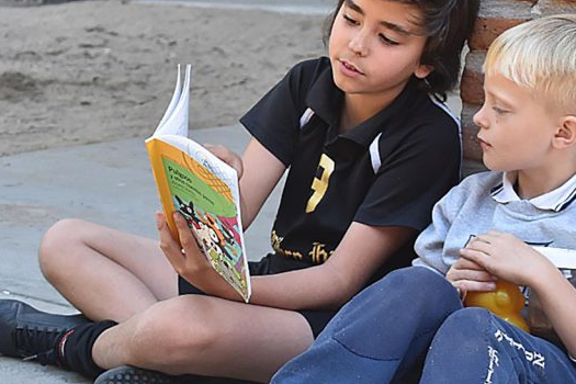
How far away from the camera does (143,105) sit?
7902mm

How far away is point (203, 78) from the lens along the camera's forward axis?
909 centimetres

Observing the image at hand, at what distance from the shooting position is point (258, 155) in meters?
2.86

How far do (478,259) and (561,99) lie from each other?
352 mm

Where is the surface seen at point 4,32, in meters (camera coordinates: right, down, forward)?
(-2.54, -1.43, 10.94)

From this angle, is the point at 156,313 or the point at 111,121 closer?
the point at 156,313

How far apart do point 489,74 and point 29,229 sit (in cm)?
239

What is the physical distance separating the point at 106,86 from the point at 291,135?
592cm

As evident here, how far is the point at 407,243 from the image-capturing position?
2709 millimetres

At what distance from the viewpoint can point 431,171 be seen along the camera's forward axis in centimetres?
263

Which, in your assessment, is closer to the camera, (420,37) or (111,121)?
(420,37)

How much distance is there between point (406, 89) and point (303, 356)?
2.69 feet

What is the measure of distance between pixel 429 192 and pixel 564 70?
45cm

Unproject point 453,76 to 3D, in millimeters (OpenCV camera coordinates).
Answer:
(367, -257, 2728)

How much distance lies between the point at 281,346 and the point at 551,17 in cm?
87

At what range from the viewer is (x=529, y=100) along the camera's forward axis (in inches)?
91.5

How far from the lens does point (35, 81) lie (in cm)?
850

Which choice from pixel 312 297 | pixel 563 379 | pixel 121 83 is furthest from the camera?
pixel 121 83

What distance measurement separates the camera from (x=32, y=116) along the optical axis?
23.8 feet

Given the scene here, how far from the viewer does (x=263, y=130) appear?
2.86 m

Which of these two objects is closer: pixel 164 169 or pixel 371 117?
pixel 164 169

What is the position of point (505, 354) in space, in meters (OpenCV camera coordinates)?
(0.37, 0.28, 2.10)

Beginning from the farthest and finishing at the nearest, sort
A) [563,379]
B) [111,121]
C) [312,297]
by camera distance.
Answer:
1. [111,121]
2. [312,297]
3. [563,379]
